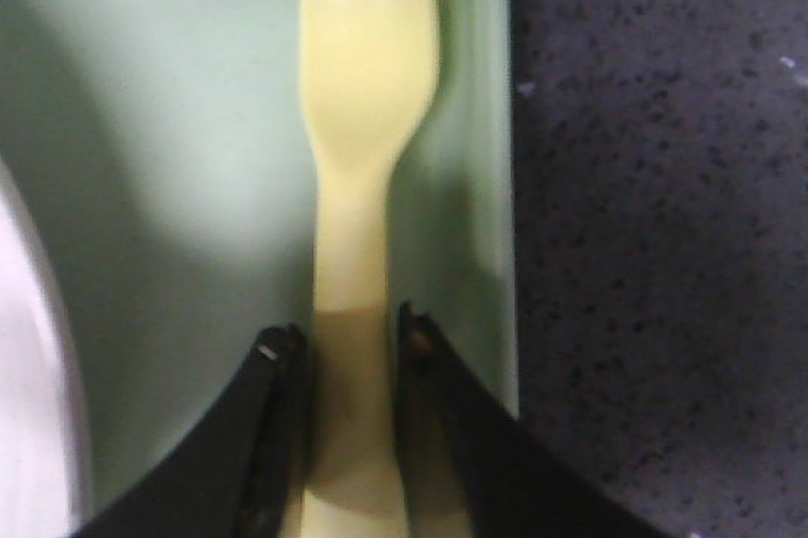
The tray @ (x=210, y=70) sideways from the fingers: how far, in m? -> Around 0.026 m to the left.
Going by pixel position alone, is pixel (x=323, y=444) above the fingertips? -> No.
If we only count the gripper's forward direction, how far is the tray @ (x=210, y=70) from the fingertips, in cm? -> Around 3.2 cm to go.
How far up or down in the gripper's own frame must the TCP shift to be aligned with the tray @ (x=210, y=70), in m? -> You'd move 0.044 m up.
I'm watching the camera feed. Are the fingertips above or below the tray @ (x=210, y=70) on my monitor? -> The fingertips appear below the tray @ (x=210, y=70) in the camera image.
